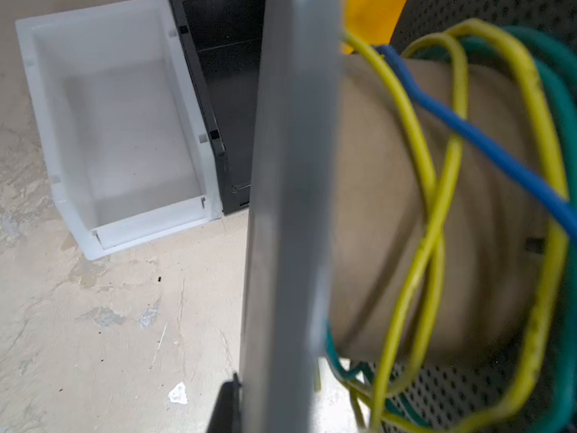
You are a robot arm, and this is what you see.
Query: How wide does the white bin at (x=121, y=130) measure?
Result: Looks like 12.0 centimeters.
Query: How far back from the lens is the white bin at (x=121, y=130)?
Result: That's 35.9 centimeters.
